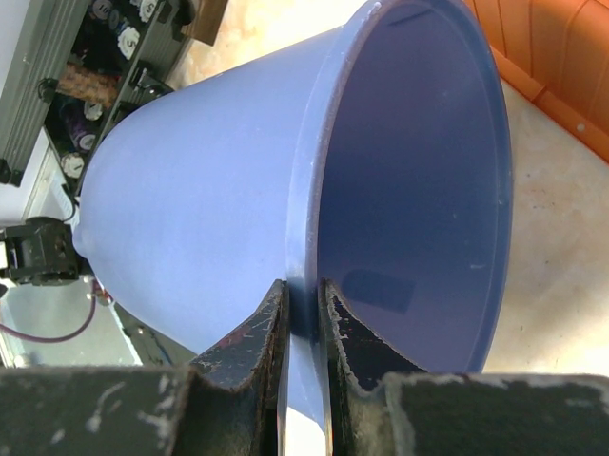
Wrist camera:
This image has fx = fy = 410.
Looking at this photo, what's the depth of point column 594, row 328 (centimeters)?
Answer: 27.9 centimetres
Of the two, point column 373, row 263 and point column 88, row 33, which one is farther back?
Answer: point column 88, row 33
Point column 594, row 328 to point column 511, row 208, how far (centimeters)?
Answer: 10.6 centimetres
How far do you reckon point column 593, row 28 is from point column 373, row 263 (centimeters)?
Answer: 17.4 centimetres
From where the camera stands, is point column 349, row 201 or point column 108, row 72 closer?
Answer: point column 349, row 201
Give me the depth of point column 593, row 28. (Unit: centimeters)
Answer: 19.6 centimetres
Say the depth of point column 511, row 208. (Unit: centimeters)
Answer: 27.2 centimetres
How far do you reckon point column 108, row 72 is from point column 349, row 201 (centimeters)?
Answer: 44.4 centimetres
